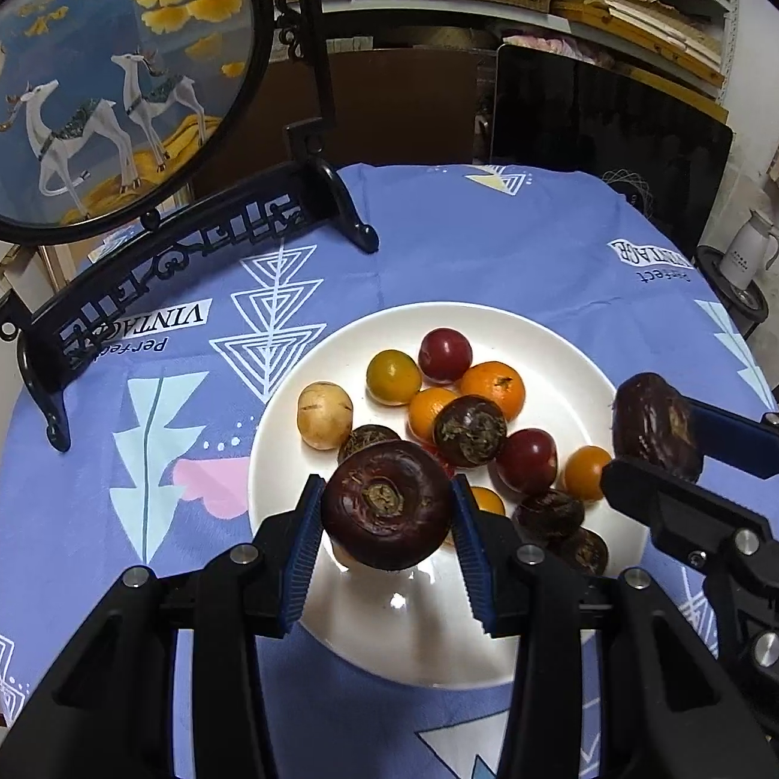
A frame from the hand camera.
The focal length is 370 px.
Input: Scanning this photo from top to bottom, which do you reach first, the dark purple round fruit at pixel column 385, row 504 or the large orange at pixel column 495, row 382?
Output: The large orange.
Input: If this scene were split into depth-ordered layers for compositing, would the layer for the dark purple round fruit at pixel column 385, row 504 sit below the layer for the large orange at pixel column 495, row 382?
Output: No.
